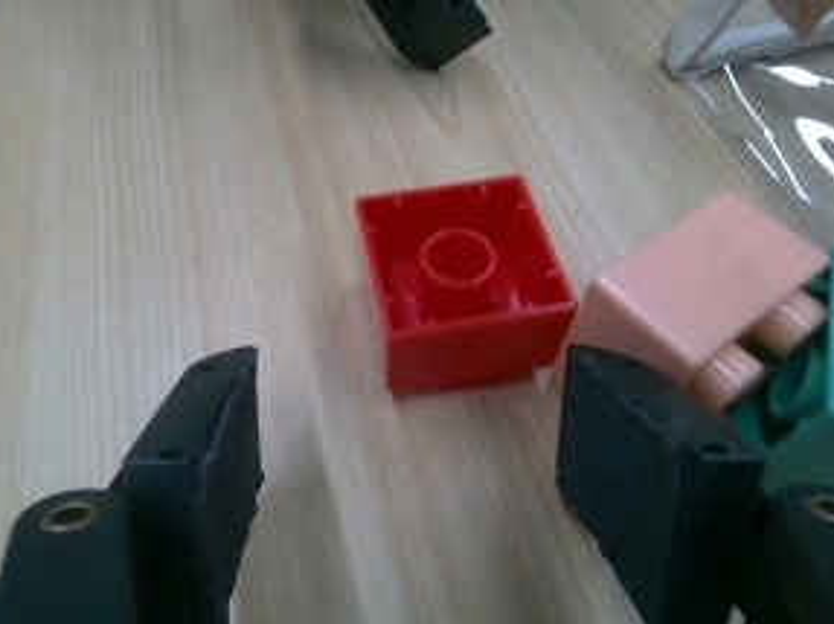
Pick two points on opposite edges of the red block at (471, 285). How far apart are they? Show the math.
True span ≈ 3.7 cm
Opposite edges: (453, 186), (489, 383)
Apparent span = √((489 - 453)² + (383 - 186)²) = 200 px
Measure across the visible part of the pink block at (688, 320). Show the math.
True span ≈ 2.5 cm
Opposite edges: (630, 256), (750, 387)
Apparent span = √((750 - 630)² + (387 - 256)²) = 178 px
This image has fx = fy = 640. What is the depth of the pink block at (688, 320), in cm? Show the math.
Depth = focal length × true span / apparent span = 640 × 2.5 / 178 = 9.0 cm
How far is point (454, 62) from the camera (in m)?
0.174
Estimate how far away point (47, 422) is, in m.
0.121
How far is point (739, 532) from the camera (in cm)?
6.5
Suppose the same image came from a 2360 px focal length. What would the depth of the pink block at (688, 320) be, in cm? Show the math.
Depth = focal length × true span / apparent span = 2360 × 2.5 / 178 = 33.1 cm
